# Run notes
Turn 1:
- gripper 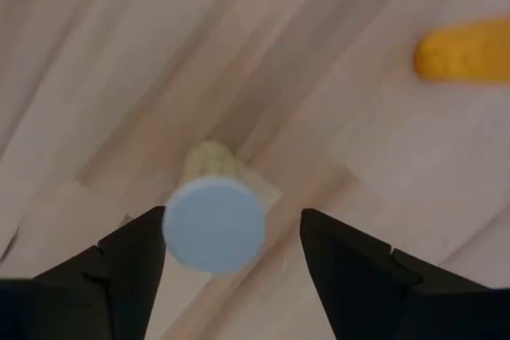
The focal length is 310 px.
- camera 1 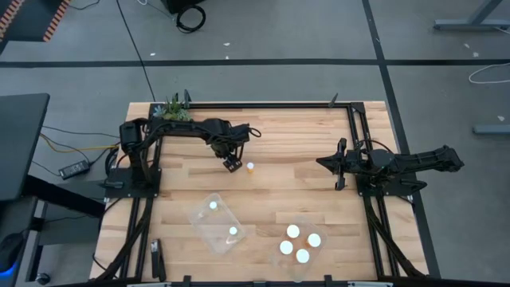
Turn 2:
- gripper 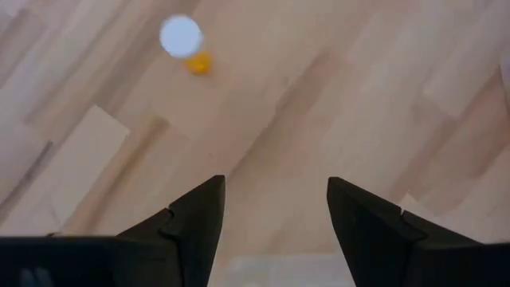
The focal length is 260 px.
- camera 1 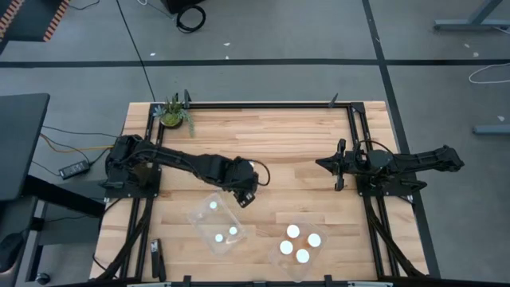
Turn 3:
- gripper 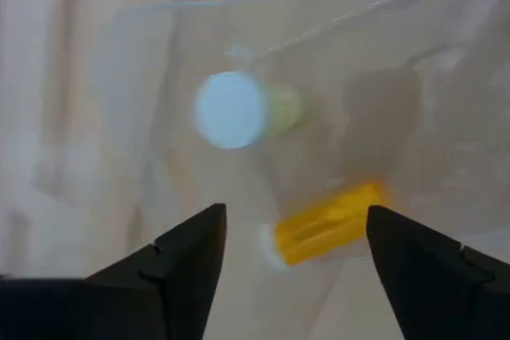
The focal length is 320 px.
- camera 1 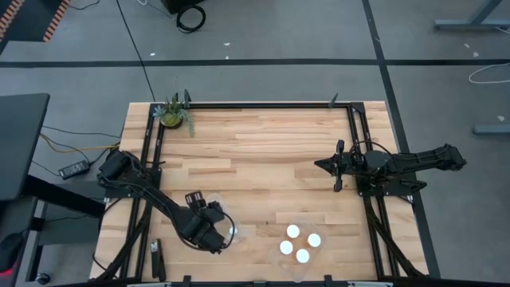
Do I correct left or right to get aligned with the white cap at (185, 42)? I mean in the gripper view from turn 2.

I'm going with left.

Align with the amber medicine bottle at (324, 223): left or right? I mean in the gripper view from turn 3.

I'm going with right.

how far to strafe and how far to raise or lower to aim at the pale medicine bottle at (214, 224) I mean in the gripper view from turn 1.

Correction is 0.9 cm left and 1.7 cm up.

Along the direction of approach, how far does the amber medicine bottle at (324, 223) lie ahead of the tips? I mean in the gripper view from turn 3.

Estimated 4.3 cm.

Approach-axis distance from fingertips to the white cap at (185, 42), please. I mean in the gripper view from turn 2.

Around 8.0 cm to go.

